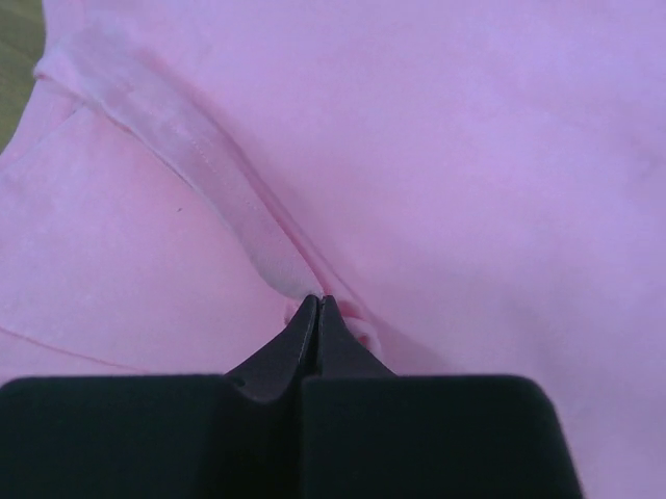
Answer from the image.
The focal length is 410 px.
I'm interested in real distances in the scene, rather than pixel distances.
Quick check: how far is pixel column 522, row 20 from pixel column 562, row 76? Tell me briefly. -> About 2.8cm.
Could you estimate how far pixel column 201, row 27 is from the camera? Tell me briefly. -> It's 18.6cm away.
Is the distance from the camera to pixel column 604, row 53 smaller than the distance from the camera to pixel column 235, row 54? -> Yes
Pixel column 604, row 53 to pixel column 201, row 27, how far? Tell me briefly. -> I'd say 16.9cm.
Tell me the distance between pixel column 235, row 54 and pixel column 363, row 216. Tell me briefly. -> ~9.4cm
